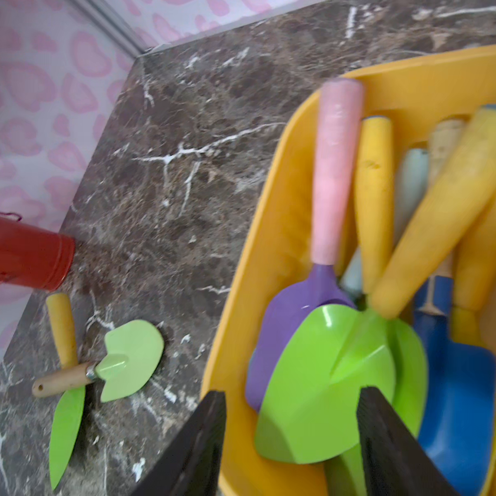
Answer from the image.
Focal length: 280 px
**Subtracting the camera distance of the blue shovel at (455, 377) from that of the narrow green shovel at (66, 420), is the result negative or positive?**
Positive

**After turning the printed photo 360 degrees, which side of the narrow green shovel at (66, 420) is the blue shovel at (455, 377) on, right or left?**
Right

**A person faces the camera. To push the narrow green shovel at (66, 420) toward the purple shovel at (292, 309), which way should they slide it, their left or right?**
Left

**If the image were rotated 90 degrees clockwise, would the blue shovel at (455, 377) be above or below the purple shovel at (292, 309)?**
Below

